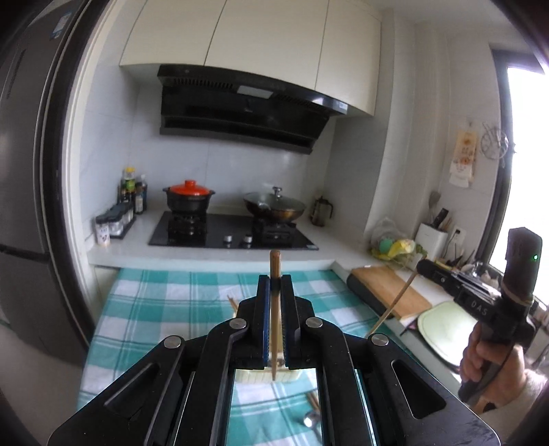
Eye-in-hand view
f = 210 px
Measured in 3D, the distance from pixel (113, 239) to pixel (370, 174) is 1243 millimetres.
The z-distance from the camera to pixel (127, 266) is 628 millimetres.
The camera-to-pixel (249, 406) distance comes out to 312 millimetres.
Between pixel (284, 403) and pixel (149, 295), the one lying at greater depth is pixel (149, 295).
